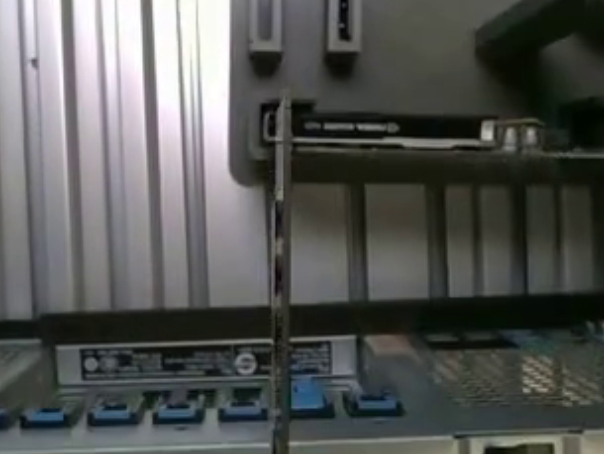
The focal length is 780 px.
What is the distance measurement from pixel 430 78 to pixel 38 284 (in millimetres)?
216

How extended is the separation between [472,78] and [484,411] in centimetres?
19.0

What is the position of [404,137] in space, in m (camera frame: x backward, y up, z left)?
(-0.309, 0.035, -0.039)

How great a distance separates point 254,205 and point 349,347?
0.08m

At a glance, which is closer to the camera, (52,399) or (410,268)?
(52,399)

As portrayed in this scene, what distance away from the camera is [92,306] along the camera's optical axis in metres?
0.38

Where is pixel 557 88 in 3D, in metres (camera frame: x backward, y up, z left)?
(-0.387, 0.067, -0.122)

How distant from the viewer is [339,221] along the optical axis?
38.8cm

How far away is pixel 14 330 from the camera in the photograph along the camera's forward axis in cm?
37.3

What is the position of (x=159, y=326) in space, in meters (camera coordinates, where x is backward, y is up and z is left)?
(-0.369, -0.047, 0.068)

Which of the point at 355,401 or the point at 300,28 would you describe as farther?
the point at 300,28

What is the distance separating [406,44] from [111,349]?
20.4 cm

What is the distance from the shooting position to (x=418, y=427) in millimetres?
230

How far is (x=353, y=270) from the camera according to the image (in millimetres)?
388

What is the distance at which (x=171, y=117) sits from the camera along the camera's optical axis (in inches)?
14.92

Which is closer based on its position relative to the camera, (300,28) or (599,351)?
(599,351)

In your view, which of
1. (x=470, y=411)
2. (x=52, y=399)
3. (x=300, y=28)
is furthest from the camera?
(x=300, y=28)

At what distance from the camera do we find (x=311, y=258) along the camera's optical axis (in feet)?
1.27

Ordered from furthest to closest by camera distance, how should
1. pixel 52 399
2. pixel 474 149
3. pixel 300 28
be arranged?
pixel 300 28 > pixel 52 399 > pixel 474 149

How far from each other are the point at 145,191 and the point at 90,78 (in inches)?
2.45

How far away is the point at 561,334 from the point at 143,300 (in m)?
0.20

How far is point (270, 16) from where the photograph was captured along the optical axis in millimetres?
359

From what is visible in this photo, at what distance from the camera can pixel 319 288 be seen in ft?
1.27
